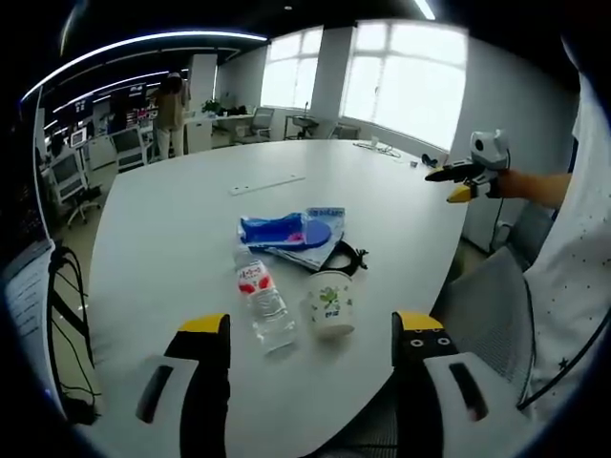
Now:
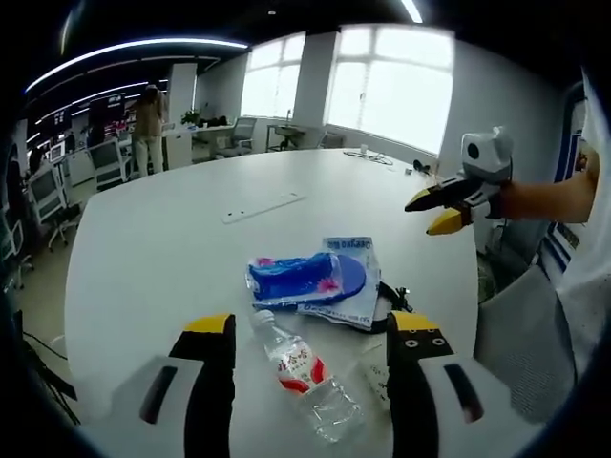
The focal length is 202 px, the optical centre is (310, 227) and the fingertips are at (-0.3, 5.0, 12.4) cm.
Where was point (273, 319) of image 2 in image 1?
[248, 251]
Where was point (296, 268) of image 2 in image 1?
[274, 222]
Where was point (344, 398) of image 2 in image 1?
[284, 313]
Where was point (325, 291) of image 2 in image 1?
[292, 241]
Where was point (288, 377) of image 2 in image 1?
[244, 282]
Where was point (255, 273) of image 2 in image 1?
[244, 224]
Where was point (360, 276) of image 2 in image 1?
[325, 234]
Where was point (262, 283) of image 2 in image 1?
[248, 232]
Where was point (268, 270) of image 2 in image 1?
[255, 223]
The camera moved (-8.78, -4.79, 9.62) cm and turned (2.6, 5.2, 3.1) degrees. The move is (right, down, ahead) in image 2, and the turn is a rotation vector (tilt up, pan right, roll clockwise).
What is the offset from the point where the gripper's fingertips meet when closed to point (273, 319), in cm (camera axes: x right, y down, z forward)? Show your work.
Match in image 1: (248, 251)
Lens distortion: too large to triangulate
Estimated depth ≈ 21.9 cm
Right of the camera ≈ -4.5 cm
Down from the camera ≈ 11.0 cm
From the fingertips = (right, down, depth) - fingertips = (-4.5, 11.0, 21.9) - (-0.3, 5.0, 12.4) = (-4.2, 6.0, 9.5) cm
Would the fingertips close on that exact spot? no
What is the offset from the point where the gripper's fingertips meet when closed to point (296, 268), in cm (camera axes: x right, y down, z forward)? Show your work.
Match in image 1: (274, 222)
Lens distortion: small
Corrected for the turn = (274, 222) rotated by (-2.6, -5.2, -3.1) degrees = (255, 234)
Disparity in x = 255 - 296 = -41 px
Pixels from centre = 255 - 310 = -55 px
Depth = (focal length · move right - pixels from centre · move ahead) / disparity = (202 · (-8.78) - (-55) · 9.62) / (-41) = (-1773.56 - (-529.1)) / (-41) = -1244.46 / (-41) = 30.4 cm
Right of the camera ≈ -2.2 cm
Down from the camera ≈ 6.3 cm
From the fingertips = (right, down, depth) - fingertips = (-2.2, 6.3, 30.4) - (-0.3, 5.0, 12.4) = (-1.9, 1.3, 18.0) cm
Would the fingertips close on that exact spot? no
